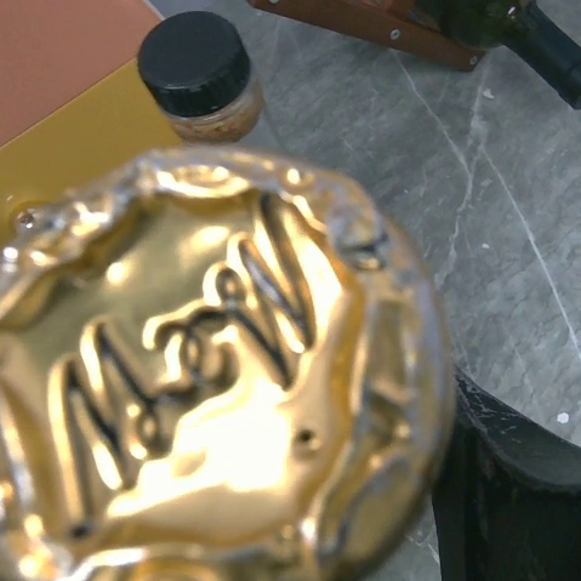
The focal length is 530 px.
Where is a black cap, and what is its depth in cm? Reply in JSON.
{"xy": [194, 60], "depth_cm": 13.4}
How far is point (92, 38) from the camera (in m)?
0.226
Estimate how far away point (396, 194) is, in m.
0.406
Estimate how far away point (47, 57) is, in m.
0.219
